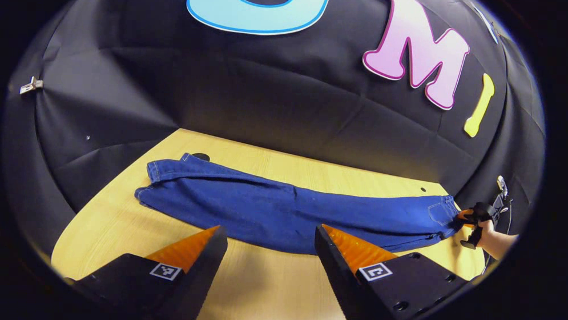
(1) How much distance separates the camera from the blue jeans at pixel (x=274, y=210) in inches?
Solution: 13.8
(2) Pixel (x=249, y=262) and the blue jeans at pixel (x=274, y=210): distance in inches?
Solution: 5.3
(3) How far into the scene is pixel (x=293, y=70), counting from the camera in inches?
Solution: 13.1
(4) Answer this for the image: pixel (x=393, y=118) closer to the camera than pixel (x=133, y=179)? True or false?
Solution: false
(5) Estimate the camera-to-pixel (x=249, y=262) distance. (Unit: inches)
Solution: 9.5
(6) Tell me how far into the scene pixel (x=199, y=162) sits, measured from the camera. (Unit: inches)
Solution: 15.5
